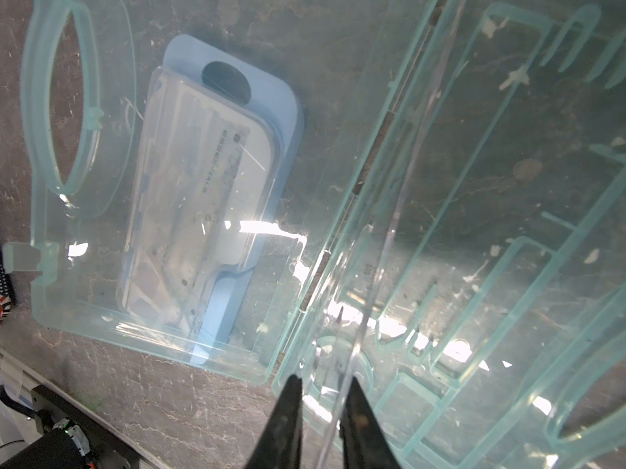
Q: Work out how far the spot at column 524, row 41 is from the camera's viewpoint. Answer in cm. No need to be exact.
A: 11 centimetres
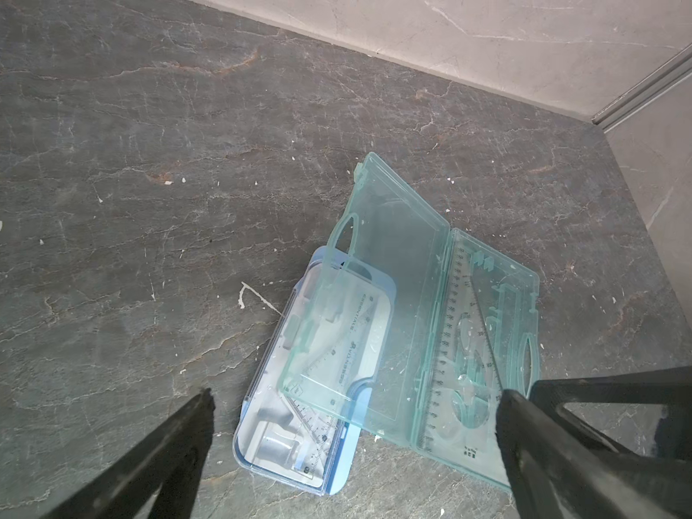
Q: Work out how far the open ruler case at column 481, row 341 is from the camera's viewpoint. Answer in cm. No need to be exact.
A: 36 centimetres
